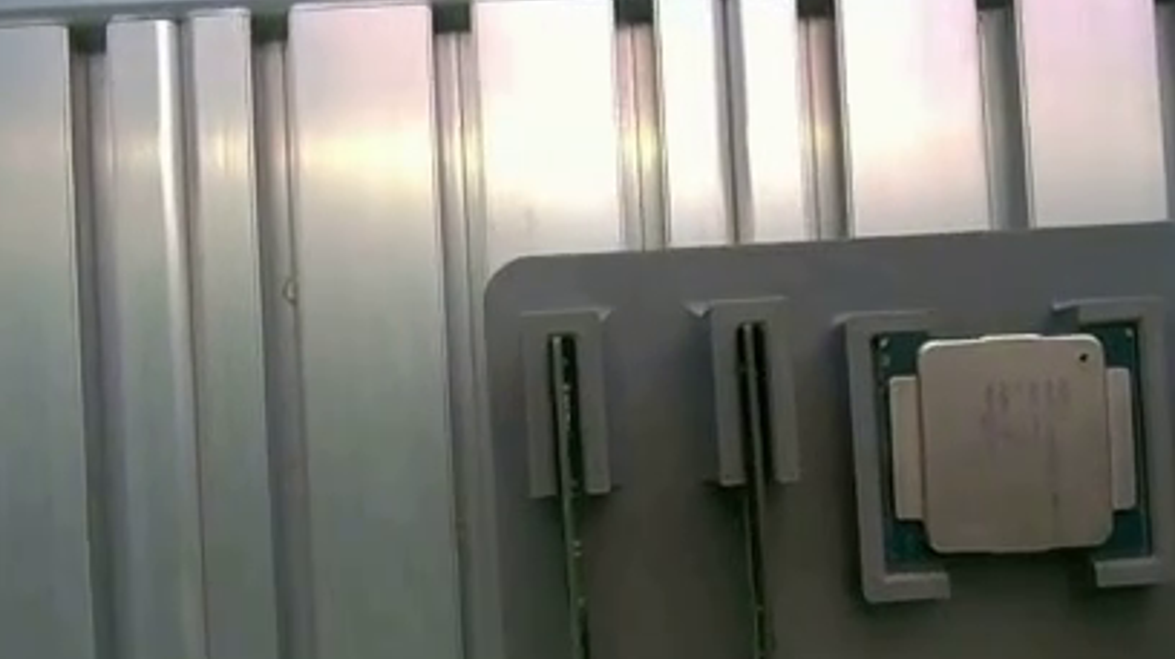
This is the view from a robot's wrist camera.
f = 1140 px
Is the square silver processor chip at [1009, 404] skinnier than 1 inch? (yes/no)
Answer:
No
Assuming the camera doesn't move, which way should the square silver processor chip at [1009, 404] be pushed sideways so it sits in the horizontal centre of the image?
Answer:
Left
